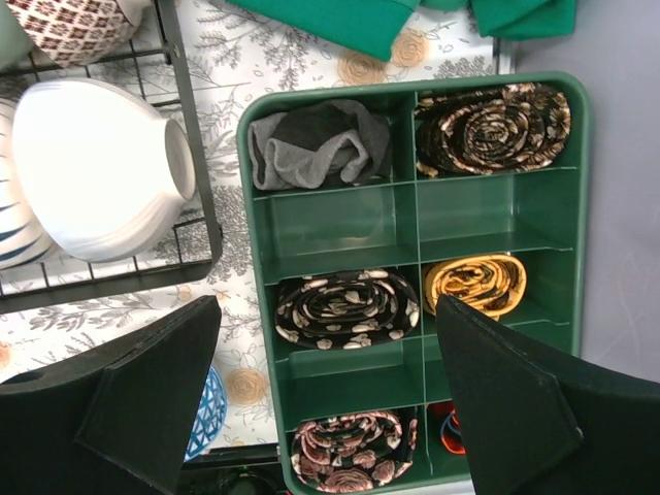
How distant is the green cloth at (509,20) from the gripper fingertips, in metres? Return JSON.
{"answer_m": 0.268}
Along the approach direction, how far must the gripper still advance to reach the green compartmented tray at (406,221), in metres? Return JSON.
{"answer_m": 0.142}
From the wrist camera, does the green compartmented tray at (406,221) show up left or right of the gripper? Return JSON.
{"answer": "right"}
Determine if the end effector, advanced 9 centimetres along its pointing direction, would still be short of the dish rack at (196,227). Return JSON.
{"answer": true}
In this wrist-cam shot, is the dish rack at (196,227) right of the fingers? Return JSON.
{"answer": false}
